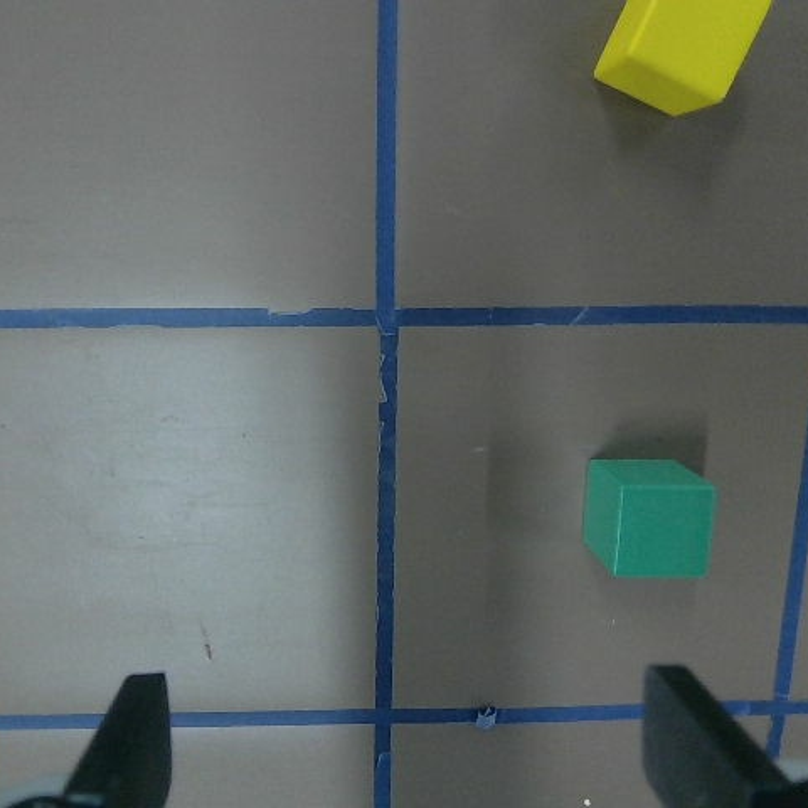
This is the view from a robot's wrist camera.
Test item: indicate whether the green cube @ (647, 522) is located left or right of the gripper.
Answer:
right
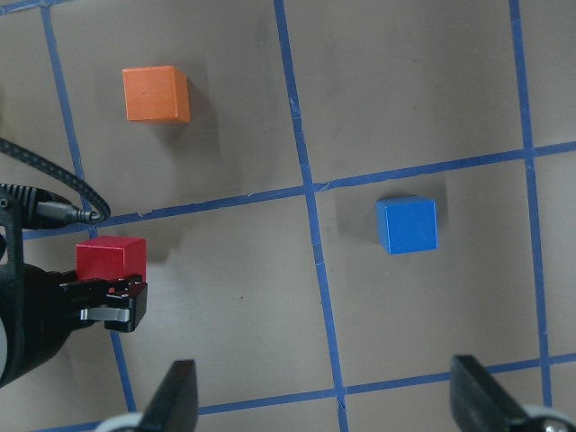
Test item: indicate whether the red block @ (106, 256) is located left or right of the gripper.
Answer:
left
